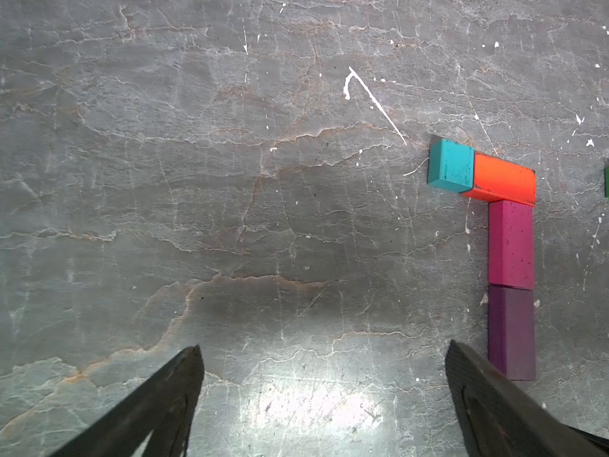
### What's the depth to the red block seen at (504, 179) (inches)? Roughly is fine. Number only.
8

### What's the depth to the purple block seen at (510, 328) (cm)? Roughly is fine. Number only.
18

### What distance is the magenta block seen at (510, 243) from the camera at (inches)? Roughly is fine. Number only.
8

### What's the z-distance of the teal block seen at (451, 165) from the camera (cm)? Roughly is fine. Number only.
19

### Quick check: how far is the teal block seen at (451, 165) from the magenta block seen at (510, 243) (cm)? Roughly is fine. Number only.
7

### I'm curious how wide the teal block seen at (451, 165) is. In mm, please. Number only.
34

